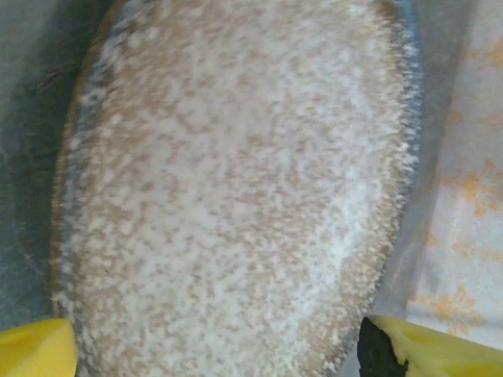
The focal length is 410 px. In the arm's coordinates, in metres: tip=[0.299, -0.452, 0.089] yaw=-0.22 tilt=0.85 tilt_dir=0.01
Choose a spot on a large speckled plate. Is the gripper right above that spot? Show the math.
Large speckled plate: at (96, 76)
Spot straight below the gripper: (90, 267)
Offset right in the image: about 0.006 m
Offset up in the image: about 0.058 m
Image right, in the arm's axes = (cos(yaw), sin(yaw)) = (cos(-0.22), sin(-0.22)) = (0.976, -0.218)
Image up, in the arm's axes = (-sin(yaw), cos(yaw)) = (0.218, 0.976)
Move = offset right * image right + offset up * image up = 0.006 * (0.976, -0.218) + 0.058 * (0.218, 0.976) = (0.019, 0.055) m
Target = tip + move = (0.299, -0.452) + (0.019, 0.055) = (0.318, -0.397) m
Length of the move = sqrt(0.019^2 + 0.055^2) = 0.058 m
Lined up (within 0.02 m)? 0.058 >= 0.02, so no
